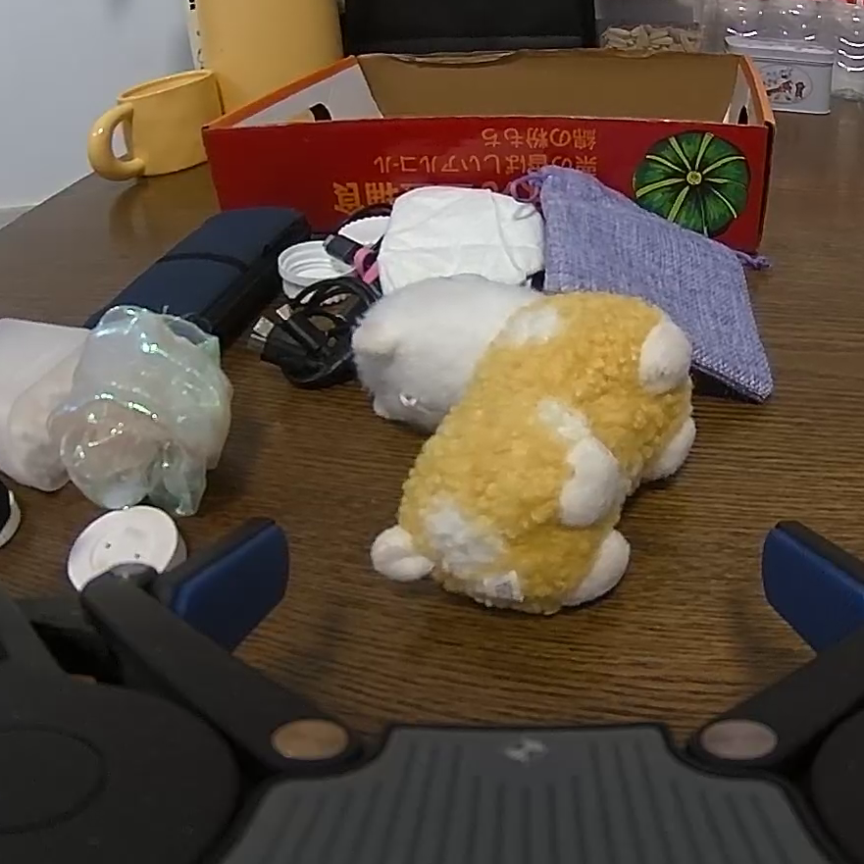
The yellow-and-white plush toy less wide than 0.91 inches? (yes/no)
no
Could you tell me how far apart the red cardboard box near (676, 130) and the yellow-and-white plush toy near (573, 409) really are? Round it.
about 8 inches
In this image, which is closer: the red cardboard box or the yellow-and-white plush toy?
the yellow-and-white plush toy
